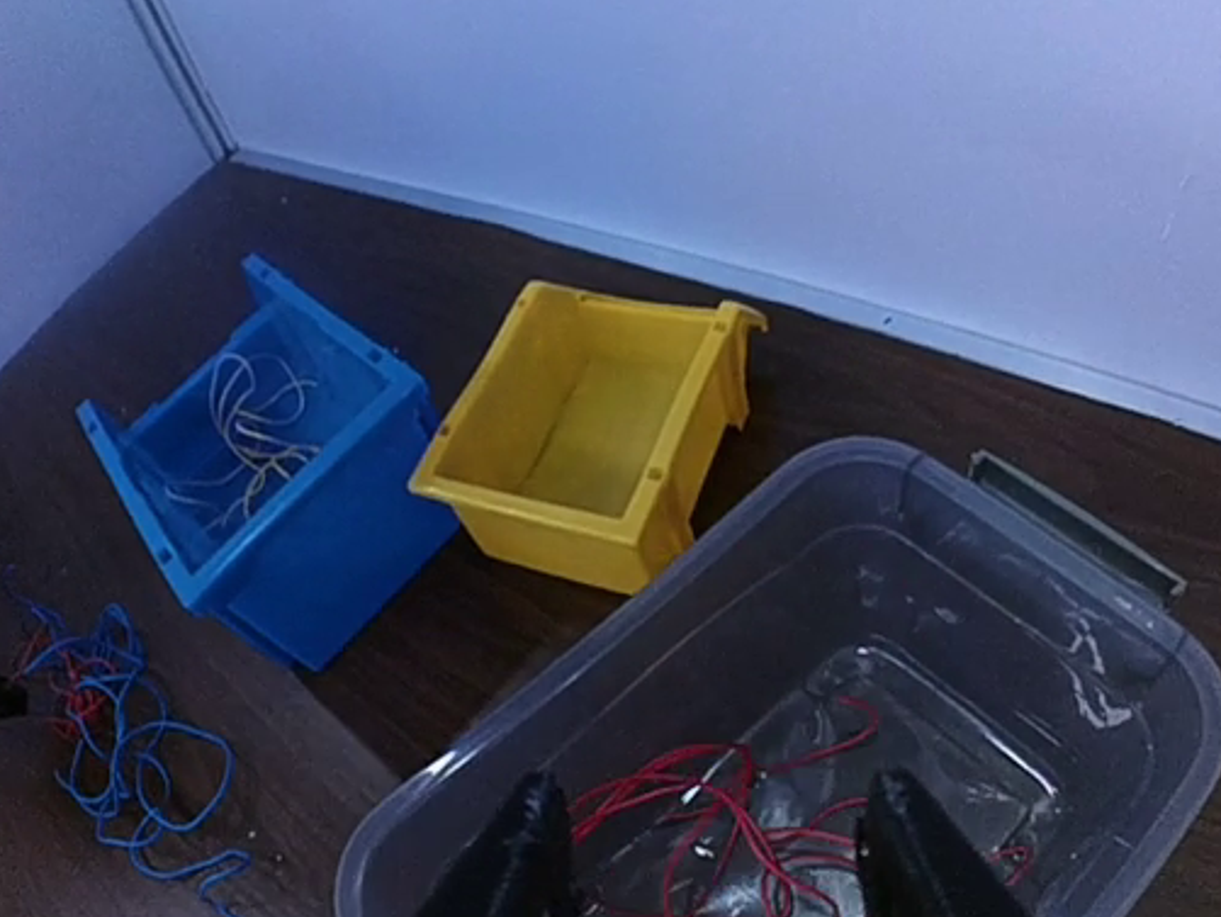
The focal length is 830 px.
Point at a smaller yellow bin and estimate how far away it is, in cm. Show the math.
Position in the image: (572, 453)
Opposite edges: (478, 369), (707, 470)
Size in the image = sqrt((707 - 478)^2 + (470 - 369)^2) = 250 px
True size: about 12.6 cm
Distance = focal length * true size / size in the image = 830 * 12.6 / 250 = 41.8 cm
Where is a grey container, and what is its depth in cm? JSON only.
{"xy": [1015, 648], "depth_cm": 27.3}
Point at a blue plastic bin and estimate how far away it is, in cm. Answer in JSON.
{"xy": [300, 567], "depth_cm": 35.1}
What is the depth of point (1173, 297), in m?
0.39
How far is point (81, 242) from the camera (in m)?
0.75
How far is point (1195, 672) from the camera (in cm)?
20.0
